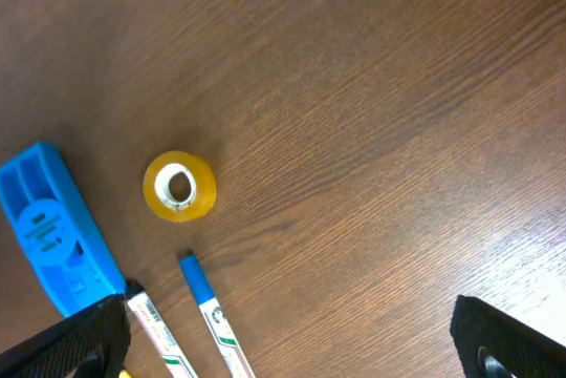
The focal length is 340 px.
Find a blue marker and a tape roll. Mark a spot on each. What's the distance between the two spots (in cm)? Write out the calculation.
Blue marker: at (199, 287), depth ~ 27.0 cm
Tape roll: at (174, 163), depth ~ 26.8 cm
Difference across the image ~ 10.0 cm
Depth difference = 27.0 - 26.8 = 0.2 cm
Distance = sqrt(difference across the image**2 + depth difference**2) = sqrt(10.0**2 + 0.2**2) = 10.0 cm
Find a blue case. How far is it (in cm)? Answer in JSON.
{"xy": [60, 237], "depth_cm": 27.0}
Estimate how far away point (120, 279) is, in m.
0.284
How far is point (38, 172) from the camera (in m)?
0.281
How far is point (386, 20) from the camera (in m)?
0.270
